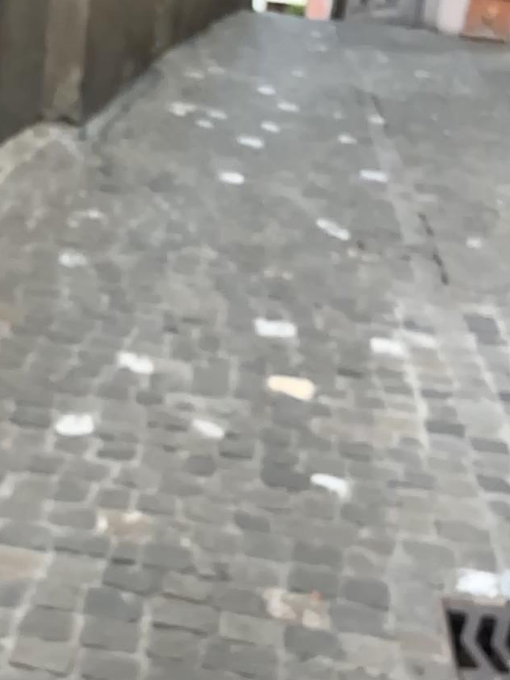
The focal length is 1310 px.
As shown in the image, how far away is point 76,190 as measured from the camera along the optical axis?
4927 mm

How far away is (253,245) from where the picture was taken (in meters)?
4.59

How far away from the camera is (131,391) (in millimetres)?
3240

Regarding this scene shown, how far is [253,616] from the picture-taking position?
234cm

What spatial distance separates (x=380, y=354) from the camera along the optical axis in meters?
3.77

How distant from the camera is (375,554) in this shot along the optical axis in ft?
8.71

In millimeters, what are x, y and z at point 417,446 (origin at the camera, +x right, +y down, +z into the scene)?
(393, 257, 3203)

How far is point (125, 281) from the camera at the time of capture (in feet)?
13.1

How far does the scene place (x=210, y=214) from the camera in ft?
16.0

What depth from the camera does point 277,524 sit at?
8.83 feet
